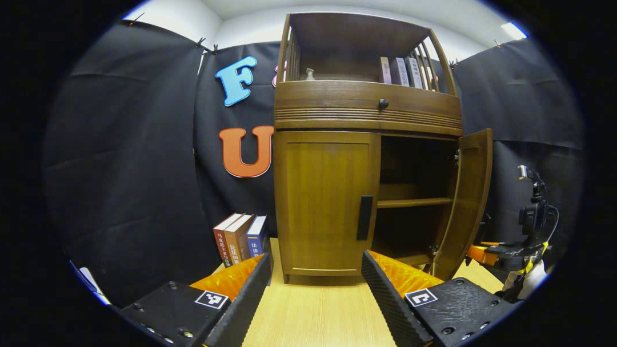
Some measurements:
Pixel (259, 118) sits 86.3 cm from the camera.
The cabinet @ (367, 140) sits 42.7 cm from the camera.
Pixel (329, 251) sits 49.6 cm from the camera.
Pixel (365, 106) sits 40.9 cm from the camera.
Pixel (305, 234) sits 49.0 cm from the camera.
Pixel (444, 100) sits 36.8 cm from the camera.
